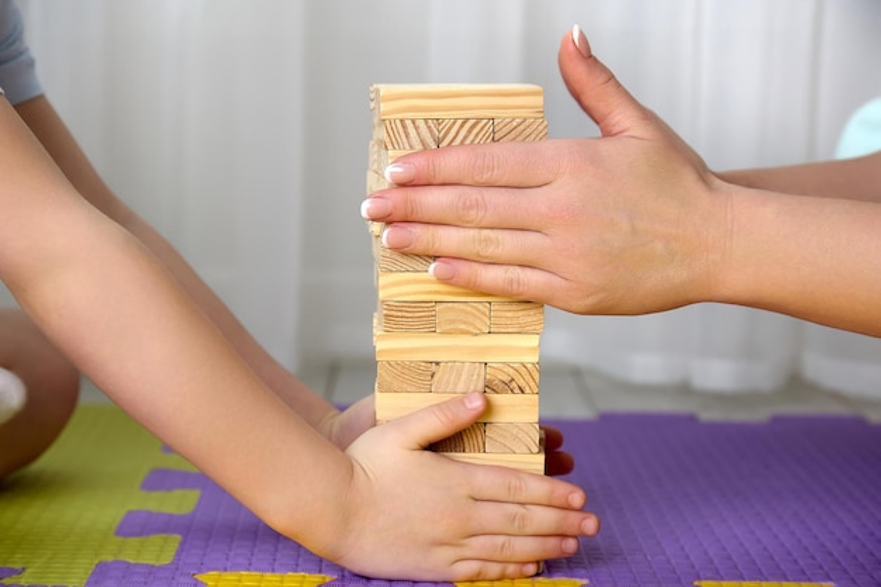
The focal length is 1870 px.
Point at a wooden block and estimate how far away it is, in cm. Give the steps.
Location: (458, 102)
Opposite edges: (370, 100), (543, 102)
Apparent span = sqrt((543 - 370)**2 + (102 - 100)**2) = 173 px
True span ~ 7.7 cm
Depth = focal length * true span / apparent span = 1870 * 7.7 / 173 = 83.2 cm
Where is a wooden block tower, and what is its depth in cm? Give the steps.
Location: (441, 313)
Opposite edges: (435, 85), (474, 462)
Apparent span = sqrt((474 - 435)**2 + (462 - 85)**2) = 379 px
True span ~ 17.3 cm
Depth = focal length * true span / apparent span = 1870 * 17.3 / 379 = 85.4 cm
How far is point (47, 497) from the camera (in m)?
1.012
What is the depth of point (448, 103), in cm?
83.1
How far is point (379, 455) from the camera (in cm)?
84.5
